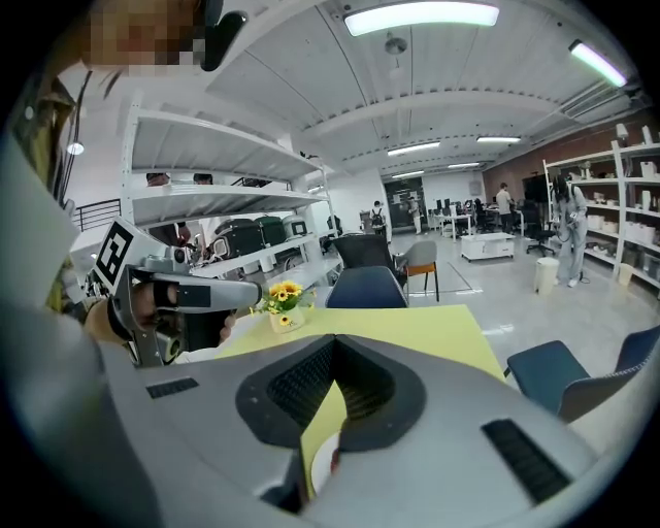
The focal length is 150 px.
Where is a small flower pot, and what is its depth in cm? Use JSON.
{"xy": [287, 322], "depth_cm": 45.6}
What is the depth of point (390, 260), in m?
1.157
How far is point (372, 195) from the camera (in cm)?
502.5
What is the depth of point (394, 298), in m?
0.750
